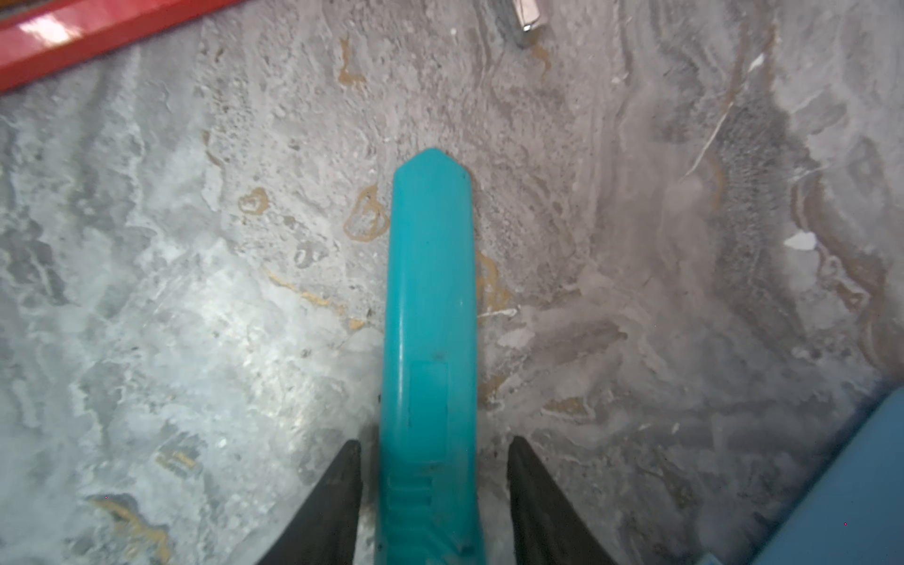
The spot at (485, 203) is 0.0 cm above the work surface.
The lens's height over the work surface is 10.0 cm.
